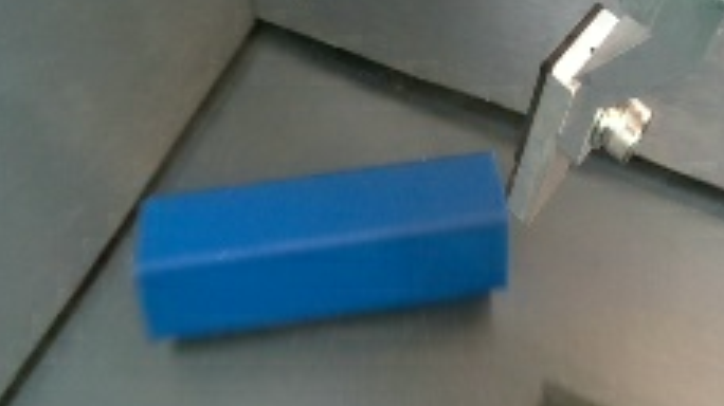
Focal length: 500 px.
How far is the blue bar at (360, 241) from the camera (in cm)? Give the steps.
True size ≈ 14.6 cm
Endpoints: (139, 272), (507, 221)
Size in the image = √((507 - 139)² + (272 - 221)²) = 372 px
Distance from the camera = focal length · true size / size in the image = 500 · 14.6 / 372 = 19.6 cm
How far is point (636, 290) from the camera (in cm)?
23.3
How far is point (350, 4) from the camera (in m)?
0.299
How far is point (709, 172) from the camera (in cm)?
24.8
